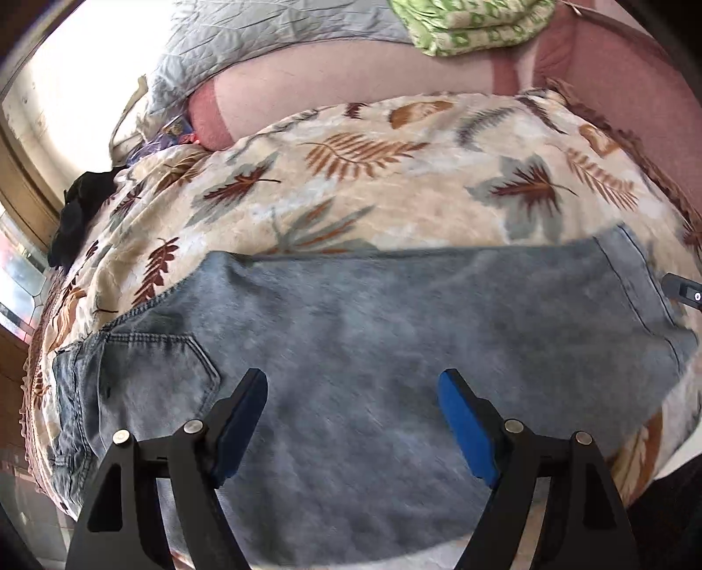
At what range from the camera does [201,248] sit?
276 mm

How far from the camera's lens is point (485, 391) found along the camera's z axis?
138 mm

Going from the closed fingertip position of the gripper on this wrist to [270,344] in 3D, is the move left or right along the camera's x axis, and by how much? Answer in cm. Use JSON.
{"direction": "left", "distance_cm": 5.4}

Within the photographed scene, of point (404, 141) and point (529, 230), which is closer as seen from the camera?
point (529, 230)

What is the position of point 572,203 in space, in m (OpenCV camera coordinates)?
(0.253, -0.112, 0.212)

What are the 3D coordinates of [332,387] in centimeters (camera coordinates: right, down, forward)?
(-1.1, 5.2, 15.6)

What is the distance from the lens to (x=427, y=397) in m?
0.145

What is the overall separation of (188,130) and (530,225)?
69.5 cm

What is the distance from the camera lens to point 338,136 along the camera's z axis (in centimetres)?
35.6

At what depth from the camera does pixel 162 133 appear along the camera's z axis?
42.8 centimetres

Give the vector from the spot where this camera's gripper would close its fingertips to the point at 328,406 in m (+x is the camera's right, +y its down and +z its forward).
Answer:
(-0.013, 0.027, 0.019)

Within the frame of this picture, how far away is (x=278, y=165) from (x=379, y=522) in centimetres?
40.9

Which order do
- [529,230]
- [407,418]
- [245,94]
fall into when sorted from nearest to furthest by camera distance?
[407,418], [529,230], [245,94]

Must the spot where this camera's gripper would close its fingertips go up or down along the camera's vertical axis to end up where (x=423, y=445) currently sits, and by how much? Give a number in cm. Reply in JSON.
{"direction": "down", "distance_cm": 4.5}

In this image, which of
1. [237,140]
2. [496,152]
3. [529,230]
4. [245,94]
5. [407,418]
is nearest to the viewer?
[407,418]

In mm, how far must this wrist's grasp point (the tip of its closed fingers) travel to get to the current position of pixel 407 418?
46

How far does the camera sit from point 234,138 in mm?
475

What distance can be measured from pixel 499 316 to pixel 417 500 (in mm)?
127

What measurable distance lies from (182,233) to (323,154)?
8.71 inches

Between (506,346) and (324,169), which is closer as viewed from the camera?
(506,346)

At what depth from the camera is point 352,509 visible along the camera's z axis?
114mm

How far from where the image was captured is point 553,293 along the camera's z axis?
16.3 cm

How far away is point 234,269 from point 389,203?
0.527 ft

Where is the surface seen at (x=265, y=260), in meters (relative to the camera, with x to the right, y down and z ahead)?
(-0.073, -0.036, 0.222)

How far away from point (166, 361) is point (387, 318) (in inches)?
6.97

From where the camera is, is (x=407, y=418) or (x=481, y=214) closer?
(x=407, y=418)

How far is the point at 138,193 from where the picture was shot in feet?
1.347
